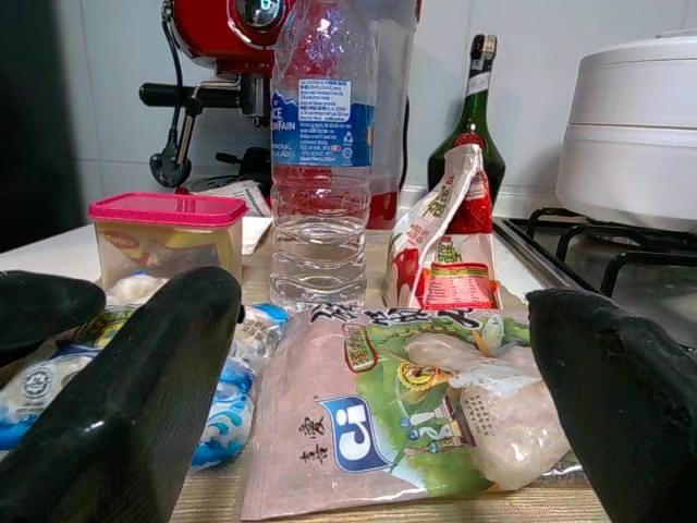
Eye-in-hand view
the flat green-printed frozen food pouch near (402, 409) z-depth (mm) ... 159
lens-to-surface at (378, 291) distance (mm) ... 330
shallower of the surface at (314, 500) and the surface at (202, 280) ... surface at (202, 280)
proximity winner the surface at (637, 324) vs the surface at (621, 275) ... surface at (637, 324)
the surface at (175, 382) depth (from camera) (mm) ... 67
